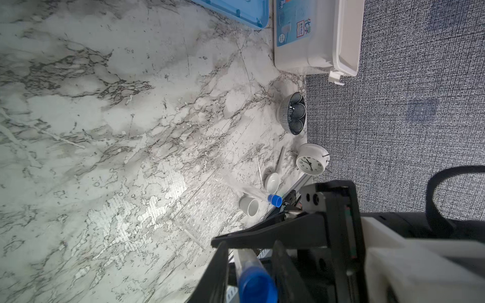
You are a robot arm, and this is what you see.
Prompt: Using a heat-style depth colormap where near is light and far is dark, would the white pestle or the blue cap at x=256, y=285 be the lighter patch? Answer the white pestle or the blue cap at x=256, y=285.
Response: The blue cap

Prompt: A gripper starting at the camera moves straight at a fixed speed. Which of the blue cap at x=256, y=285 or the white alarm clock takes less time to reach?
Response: The blue cap

